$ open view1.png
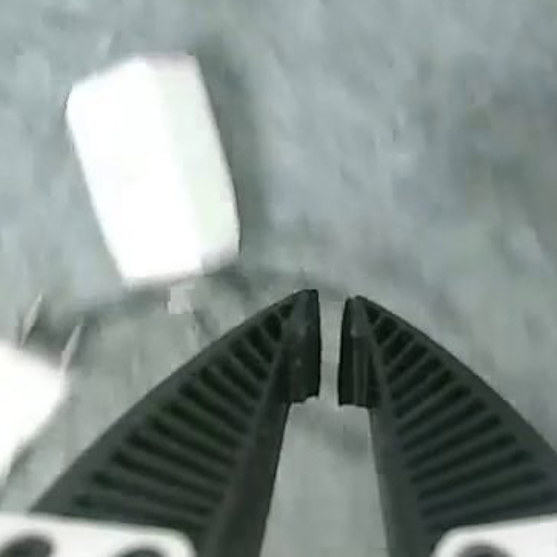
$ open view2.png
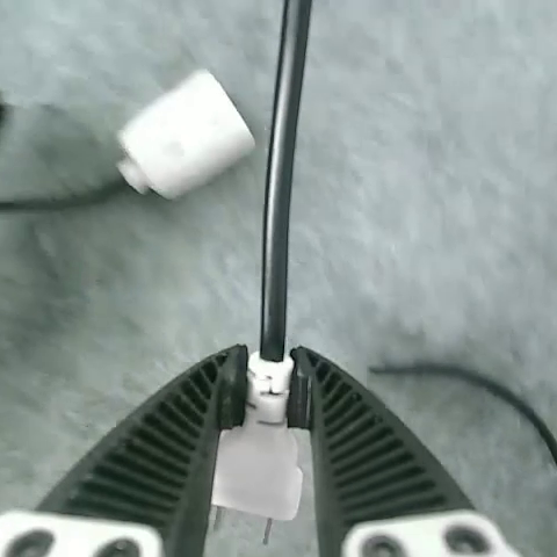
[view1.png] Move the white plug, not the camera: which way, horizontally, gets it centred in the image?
right

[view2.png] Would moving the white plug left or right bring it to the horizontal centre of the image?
right

